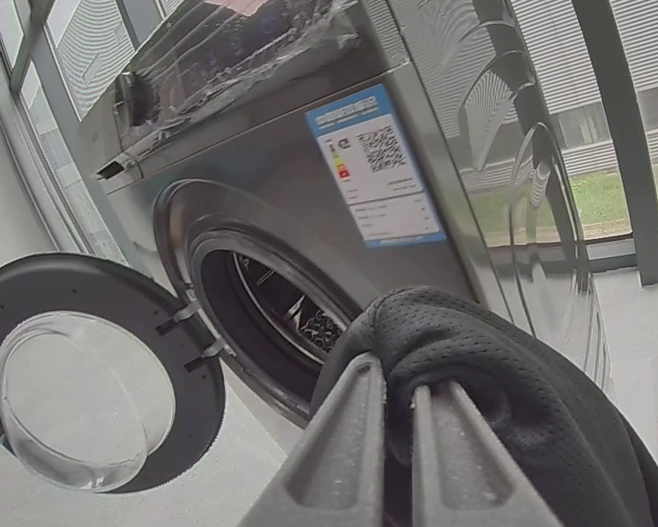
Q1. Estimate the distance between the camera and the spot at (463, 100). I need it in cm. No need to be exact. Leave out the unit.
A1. 24

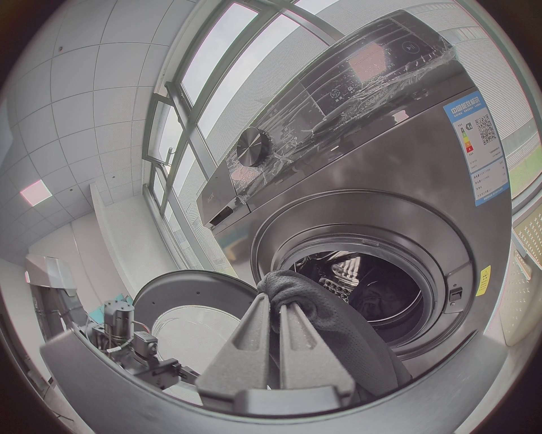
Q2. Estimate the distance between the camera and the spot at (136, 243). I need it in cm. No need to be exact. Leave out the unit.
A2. 266

